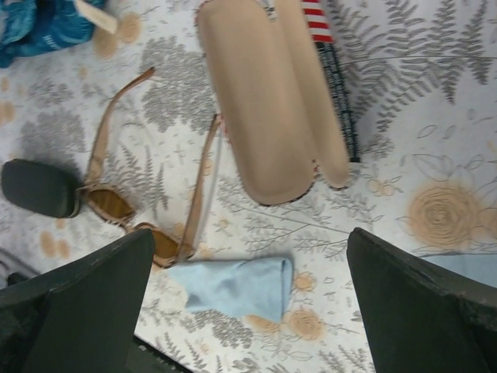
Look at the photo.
Input: The black case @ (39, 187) closer than 210mm to the fingertips? (yes/no)
Output: No
Input: The light-blue cloth @ (239, 288) closer than 73mm to the fingertips? (yes/no)
Output: No
